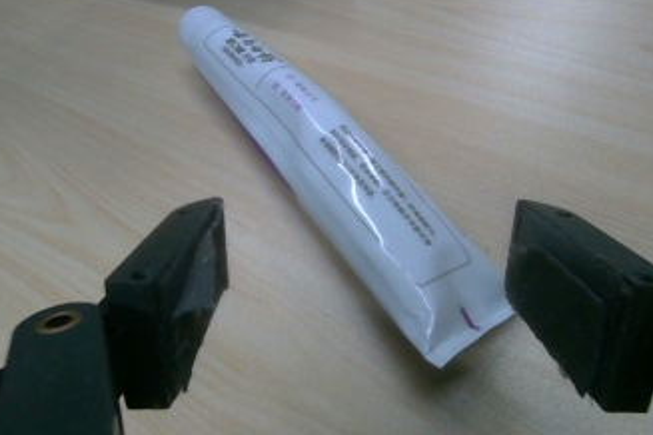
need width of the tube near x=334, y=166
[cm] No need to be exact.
About 3 centimeters, judging by the image.
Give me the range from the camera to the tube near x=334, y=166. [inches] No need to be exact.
Maybe 5 inches.
